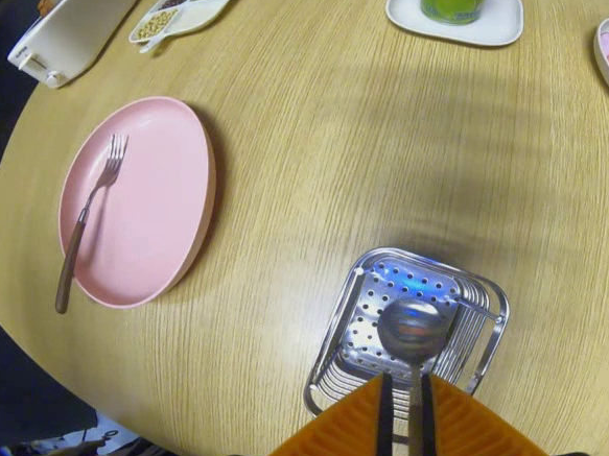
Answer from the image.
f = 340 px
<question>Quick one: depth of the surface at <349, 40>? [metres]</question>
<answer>0.271 metres.</answer>
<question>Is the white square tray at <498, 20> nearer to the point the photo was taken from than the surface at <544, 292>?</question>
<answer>No.</answer>
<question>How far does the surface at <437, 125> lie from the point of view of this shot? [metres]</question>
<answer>0.237 metres.</answer>
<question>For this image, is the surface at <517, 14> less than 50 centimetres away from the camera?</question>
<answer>Yes.</answer>
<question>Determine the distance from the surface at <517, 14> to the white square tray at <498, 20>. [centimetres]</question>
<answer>2.4 centimetres.</answer>
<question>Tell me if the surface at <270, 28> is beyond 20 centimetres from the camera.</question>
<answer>Yes.</answer>
